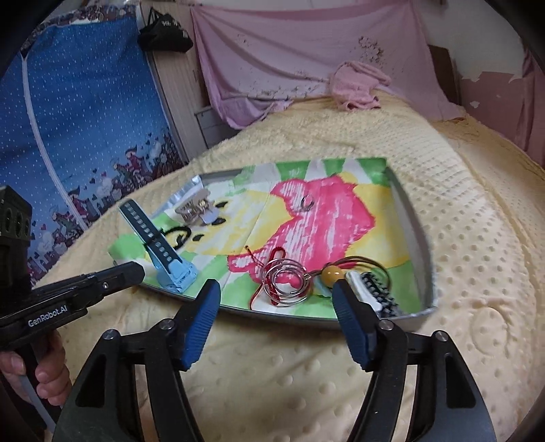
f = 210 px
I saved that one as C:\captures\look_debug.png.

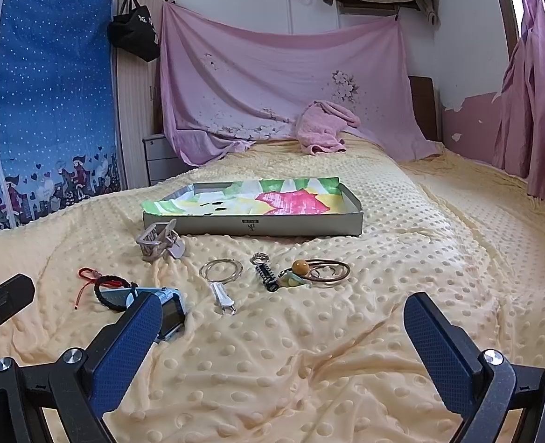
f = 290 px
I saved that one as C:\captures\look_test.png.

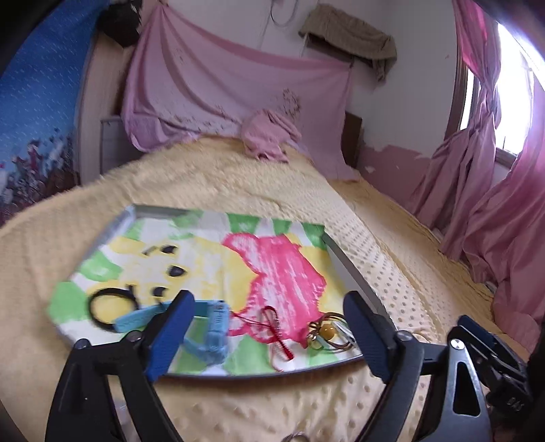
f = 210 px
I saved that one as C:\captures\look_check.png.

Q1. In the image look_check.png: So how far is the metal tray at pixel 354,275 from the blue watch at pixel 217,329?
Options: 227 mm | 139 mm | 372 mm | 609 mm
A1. 227 mm

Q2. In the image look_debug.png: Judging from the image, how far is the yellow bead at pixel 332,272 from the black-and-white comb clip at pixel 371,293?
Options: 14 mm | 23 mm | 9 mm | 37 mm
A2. 37 mm

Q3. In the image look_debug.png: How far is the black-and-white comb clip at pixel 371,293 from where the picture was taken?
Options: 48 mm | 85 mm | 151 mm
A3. 151 mm

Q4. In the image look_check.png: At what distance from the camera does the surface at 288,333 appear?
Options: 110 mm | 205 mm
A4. 205 mm

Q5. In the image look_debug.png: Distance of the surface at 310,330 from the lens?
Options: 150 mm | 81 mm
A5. 150 mm

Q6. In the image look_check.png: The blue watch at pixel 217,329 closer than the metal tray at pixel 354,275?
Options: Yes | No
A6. Yes

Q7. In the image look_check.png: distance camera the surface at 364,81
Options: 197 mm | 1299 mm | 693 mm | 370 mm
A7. 1299 mm

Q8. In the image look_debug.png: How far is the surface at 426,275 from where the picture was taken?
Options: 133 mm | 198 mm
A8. 133 mm

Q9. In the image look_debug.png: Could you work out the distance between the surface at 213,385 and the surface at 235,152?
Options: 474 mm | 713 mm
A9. 474 mm

